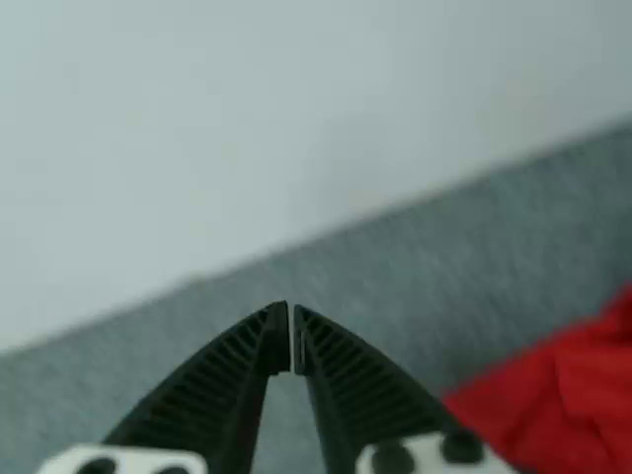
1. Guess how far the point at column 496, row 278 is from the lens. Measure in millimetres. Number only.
455
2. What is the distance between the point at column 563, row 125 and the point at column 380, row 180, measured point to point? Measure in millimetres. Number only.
253
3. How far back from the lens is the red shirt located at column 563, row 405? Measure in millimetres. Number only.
355
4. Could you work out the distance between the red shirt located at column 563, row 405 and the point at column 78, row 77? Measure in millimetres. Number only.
483
